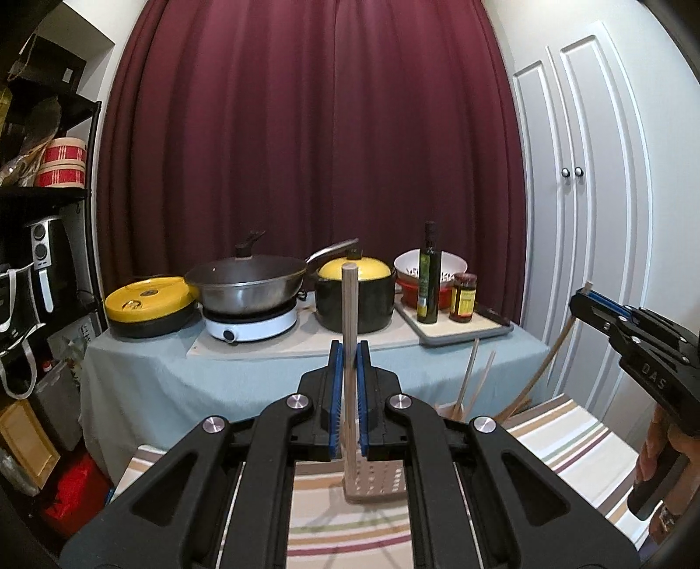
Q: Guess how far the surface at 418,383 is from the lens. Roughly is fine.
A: Maybe 0.54 m.
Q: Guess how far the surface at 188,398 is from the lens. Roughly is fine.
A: Maybe 0.48 m.
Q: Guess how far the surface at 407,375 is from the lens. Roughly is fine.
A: Maybe 0.56 m.
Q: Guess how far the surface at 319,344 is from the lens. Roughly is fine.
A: Maybe 0.63 m.
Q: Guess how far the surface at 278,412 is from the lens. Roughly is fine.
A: Maybe 0.07 m.
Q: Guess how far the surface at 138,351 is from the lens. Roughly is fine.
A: Maybe 0.48 m.
